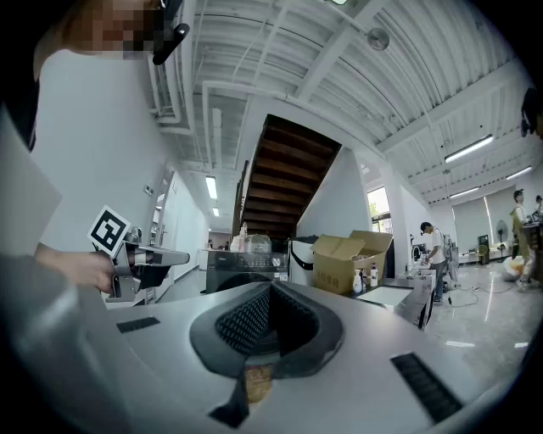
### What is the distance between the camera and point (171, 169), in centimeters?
Point (171, 169) is at a depth of 166.8 centimeters.

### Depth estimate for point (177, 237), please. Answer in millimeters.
The range from the camera to point (177, 237) is 2327 millimeters.

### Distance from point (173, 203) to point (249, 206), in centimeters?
Measured point to point, point (249, 206) and point (173, 203) are 136.3 centimeters apart.

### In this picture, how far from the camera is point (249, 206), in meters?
Seen from the camera, point (249, 206) lies at a depth of 2.321 meters.

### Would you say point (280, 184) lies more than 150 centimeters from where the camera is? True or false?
True.

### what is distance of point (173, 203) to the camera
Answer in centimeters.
The z-distance from the camera to point (173, 203) is 188.9 centimeters.

